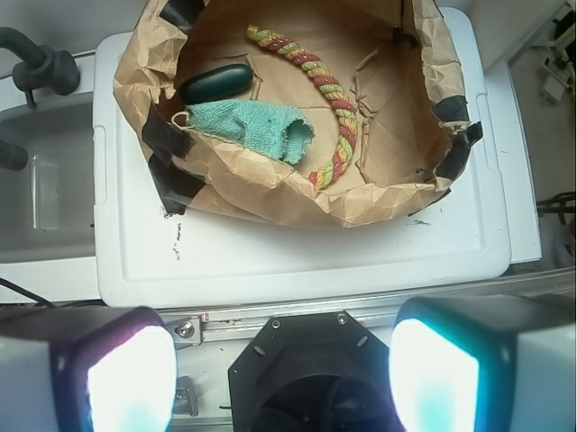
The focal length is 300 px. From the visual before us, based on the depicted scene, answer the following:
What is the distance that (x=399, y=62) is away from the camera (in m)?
0.30

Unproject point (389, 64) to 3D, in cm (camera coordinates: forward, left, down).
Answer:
(29.9, -11.9, -16.2)

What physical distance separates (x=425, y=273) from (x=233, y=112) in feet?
0.77

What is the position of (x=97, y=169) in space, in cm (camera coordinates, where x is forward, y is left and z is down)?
(30.0, 18.2, -5.2)

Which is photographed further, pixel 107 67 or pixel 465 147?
pixel 107 67

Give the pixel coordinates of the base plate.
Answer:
(306, 369)

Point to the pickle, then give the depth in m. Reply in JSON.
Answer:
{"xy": [214, 83], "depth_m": 0.289}

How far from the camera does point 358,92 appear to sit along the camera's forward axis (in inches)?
11.71

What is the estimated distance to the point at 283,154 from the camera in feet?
0.86

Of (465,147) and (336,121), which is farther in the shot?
(336,121)

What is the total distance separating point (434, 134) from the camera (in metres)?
0.27

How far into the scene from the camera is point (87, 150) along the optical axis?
0.31 meters

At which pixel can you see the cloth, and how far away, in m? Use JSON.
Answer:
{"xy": [252, 125], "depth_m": 0.254}

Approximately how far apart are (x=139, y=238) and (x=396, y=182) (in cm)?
26.1

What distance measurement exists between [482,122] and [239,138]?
252mm

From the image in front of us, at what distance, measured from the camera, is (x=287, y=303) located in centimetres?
28.7

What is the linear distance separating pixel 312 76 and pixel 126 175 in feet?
0.70

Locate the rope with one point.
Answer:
[332,88]

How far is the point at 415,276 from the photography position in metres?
0.28

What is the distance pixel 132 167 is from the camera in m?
0.30
